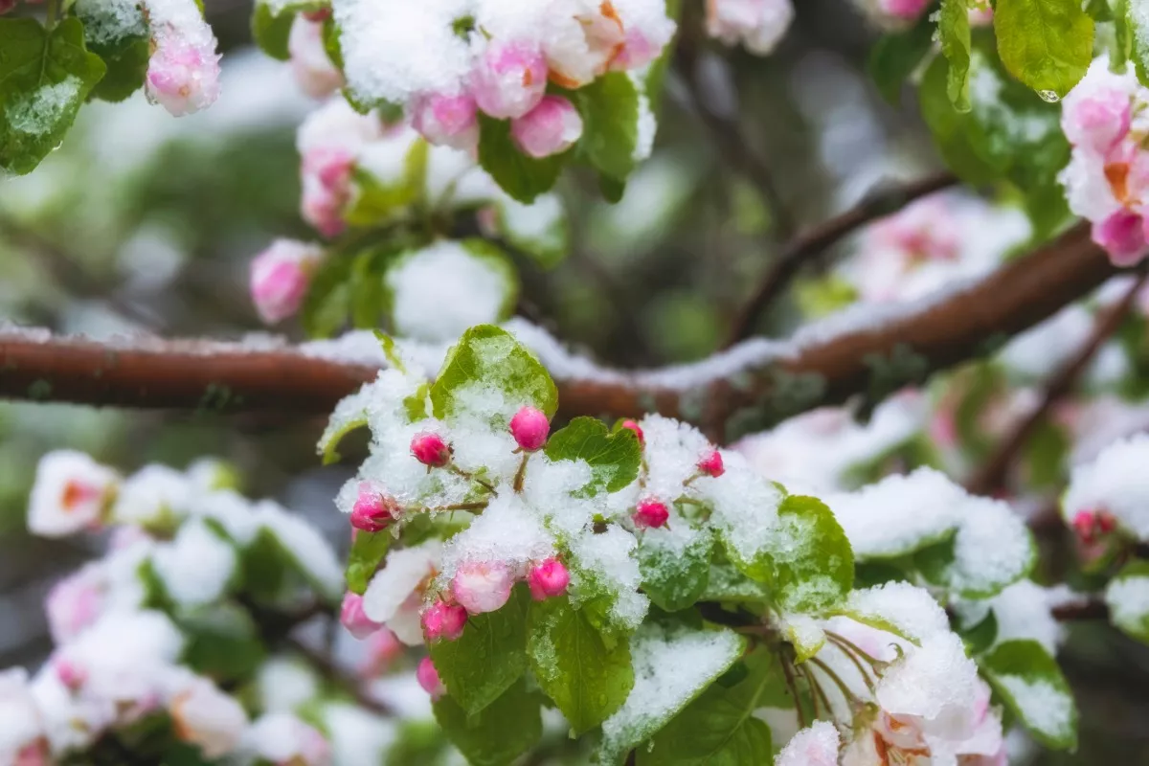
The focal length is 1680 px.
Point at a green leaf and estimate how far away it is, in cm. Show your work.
Position in the image: (576, 663)
Opposite edges: (538, 602), (609, 714)
Apparent size = √((609 - 538)² + (714 - 602)²) = 133 px
Physical size ≈ 3.1 cm
Distance = focal length × physical size / apparent size = 1680 × 3.1 / 133 = 39.2 cm
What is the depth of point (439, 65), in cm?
43.9
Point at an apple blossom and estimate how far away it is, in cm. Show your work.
Position in the image: (547, 127)
Opposite edges: (515, 143), (578, 114)
Apparent size = √((578 - 515)² + (143 - 114)²) = 69 px
Physical size ≈ 1.8 cm
Distance = focal length × physical size / apparent size = 1680 × 1.8 / 69 = 43.8 cm
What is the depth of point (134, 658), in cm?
57.0
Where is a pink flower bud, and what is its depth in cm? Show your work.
Position in the image: (282, 278)
Opposite edges: (262, 318), (301, 242)
Apparent size = √((301 - 262)² + (318 - 242)²) = 85 px
Physical size ≈ 3.0 cm
Distance = focal length × physical size / apparent size = 1680 × 3.0 / 85 = 59.3 cm
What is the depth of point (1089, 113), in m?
0.436
